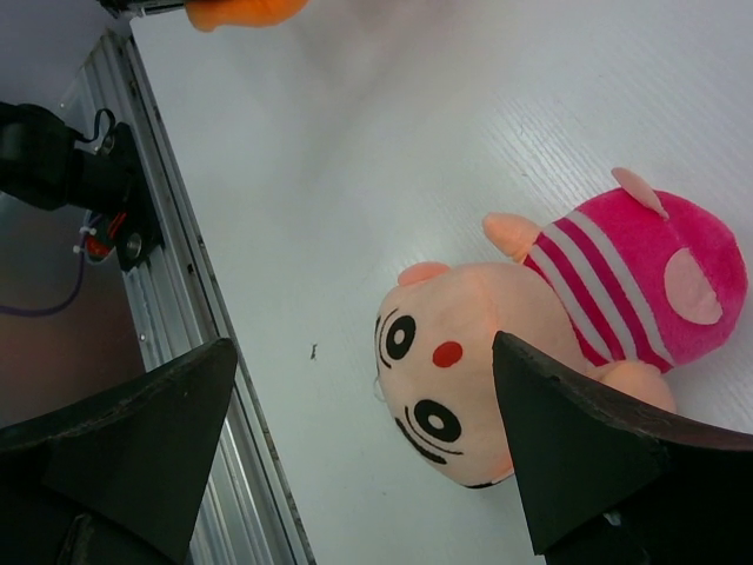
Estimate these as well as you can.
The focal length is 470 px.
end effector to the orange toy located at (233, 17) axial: 23 centimetres
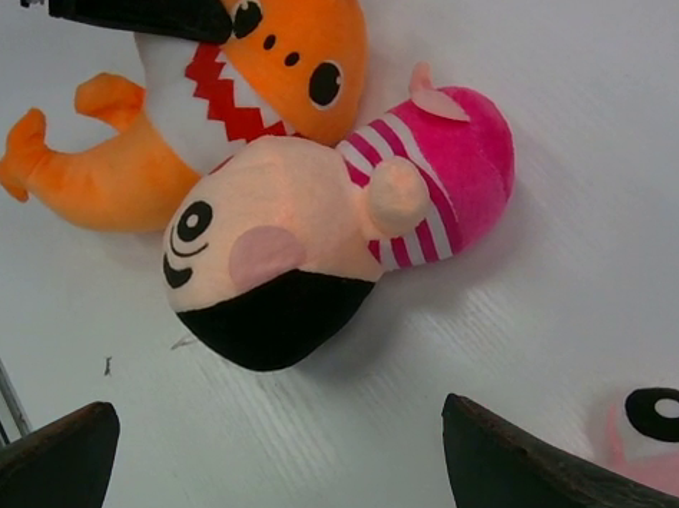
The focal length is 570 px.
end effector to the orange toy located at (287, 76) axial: 18 centimetres
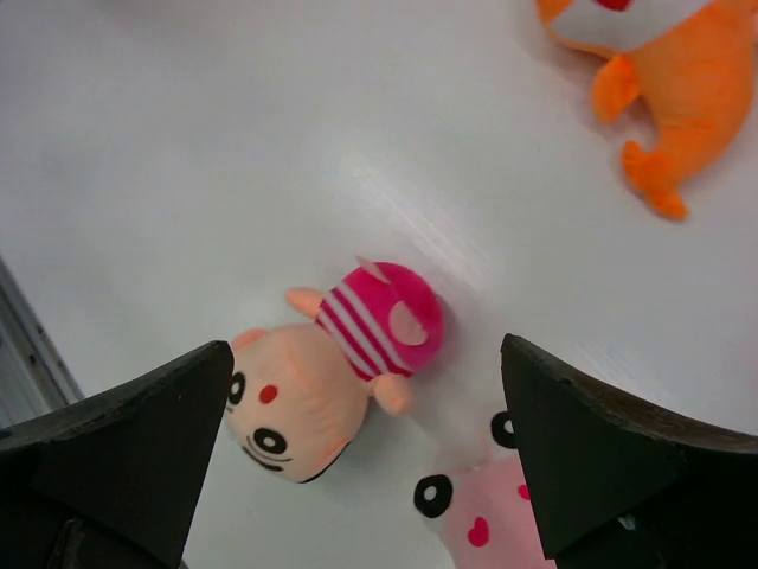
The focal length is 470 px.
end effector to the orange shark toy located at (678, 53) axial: 21 centimetres
